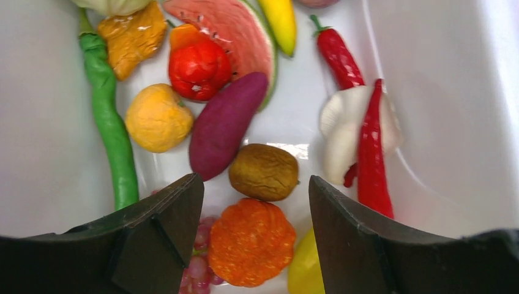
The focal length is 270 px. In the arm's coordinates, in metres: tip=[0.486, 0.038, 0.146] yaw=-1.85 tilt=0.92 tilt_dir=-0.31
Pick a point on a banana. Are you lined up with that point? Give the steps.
Banana: pixel (280, 15)
Where the gripper would land if lowered vertically: (256, 171)
Error right in the picture ≈ 0.023 m
Error up in the picture ≈ 0.148 m
Picture right, in the arm's axes = (cos(yaw), sin(yaw)) = (cos(-1.85), sin(-1.85)) = (-0.276, -0.961)
Picture up, in the arm's axes = (-sin(yaw), cos(yaw)) = (0.961, -0.276)
Move = error right × picture right + error up × picture up = 0.023 × (-0.276, -0.961) + 0.148 × (0.961, -0.276) = (0.136, -0.063) m
New position = tip + move = (0.486, 0.038) + (0.136, -0.063) = (0.622, -0.025) m
Length of the move = √(0.136² + (-0.063)²) = 0.150 m
Lined up (within 0.02 m)? 0.150 ≥ 0.02, so no
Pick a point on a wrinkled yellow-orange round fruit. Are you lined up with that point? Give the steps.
Wrinkled yellow-orange round fruit: pixel (159, 119)
Where the gripper would land if lowered vertically: (256, 171)
Error right in the picture ≈ -0.082 m
Error up in the picture ≈ 0.044 m
Picture right, in the arm's axes = (cos(yaw), sin(yaw)) = (cos(-1.85), sin(-1.85)) = (-0.276, -0.961)
Picture up, in the arm's axes = (-sin(yaw), cos(yaw)) = (0.961, -0.276)
Move = error right × picture right + error up × picture up = -0.082 × (-0.276, -0.961) + 0.044 × (0.961, -0.276) = (0.065, 0.067) m
New position = tip + move = (0.486, 0.038) + (0.065, 0.067) = (0.551, 0.105) m
Length of the move = √(0.065² + 0.067²) = 0.093 m
Lined up (within 0.02 m)? 0.093 ≥ 0.02, so no
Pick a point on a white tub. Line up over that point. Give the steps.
White tub: pixel (438, 45)
Where the gripper would land if lowered vertically: (256, 171)
Error right in the picture ≈ 0.124 m
Error up in the picture ≈ 0.087 m
Picture right, in the arm's axes = (cos(yaw), sin(yaw)) = (cos(-1.85), sin(-1.85)) = (-0.276, -0.961)
Picture up, in the arm's axes = (-sin(yaw), cos(yaw)) = (0.961, -0.276)
Move = error right × picture right + error up × picture up = 0.124 × (-0.276, -0.961) + 0.087 × (0.961, -0.276) = (0.049, -0.143) m
New position = tip + move = (0.486, 0.038) + (0.049, -0.143) = (0.535, -0.105) m
Length of the move = √(0.049² + (-0.143)²) = 0.151 m
Lined up already (within 0.02 m)? 0.151 ≥ 0.02, so no
